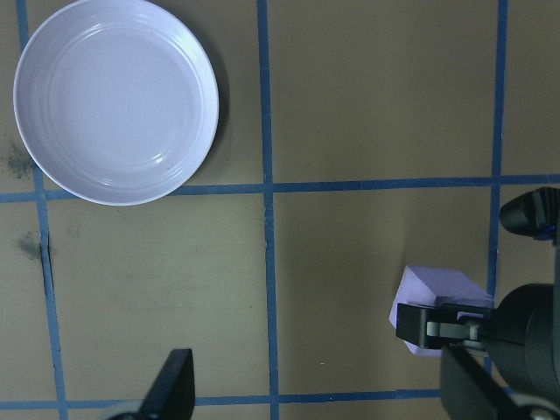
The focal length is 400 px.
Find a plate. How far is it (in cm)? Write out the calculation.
Position in the image: (115, 89)
Edge pixels: (14, 102), (218, 102)
Span in the image = 218 - 14 = 204 px
Real span ≈ 19.6 cm
Depth = focal length × real span / span in the image = 400 × 19.6 / 204 = 38.4 cm
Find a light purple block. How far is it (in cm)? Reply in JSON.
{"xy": [424, 284], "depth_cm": 36.6}
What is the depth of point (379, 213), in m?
0.428
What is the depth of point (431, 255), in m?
0.434
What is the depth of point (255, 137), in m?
0.417
